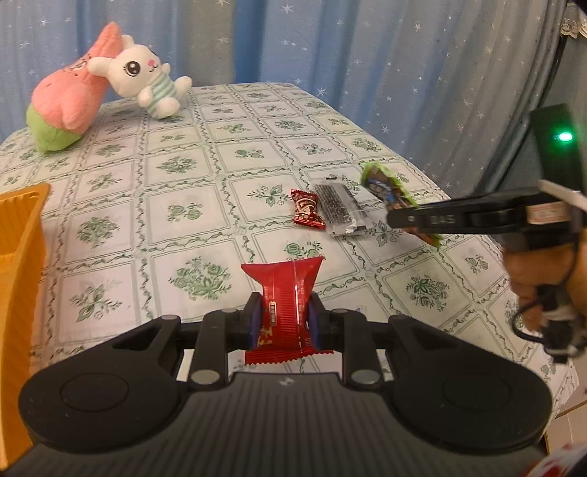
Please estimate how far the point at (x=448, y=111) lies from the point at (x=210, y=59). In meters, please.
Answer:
0.909 m
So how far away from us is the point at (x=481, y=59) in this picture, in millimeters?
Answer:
683 mm
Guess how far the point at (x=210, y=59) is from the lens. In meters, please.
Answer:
0.562 m
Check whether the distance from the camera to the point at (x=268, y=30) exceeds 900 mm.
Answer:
No
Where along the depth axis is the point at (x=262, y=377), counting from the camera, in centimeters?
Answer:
6.1 cm
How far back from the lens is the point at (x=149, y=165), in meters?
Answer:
0.326 m
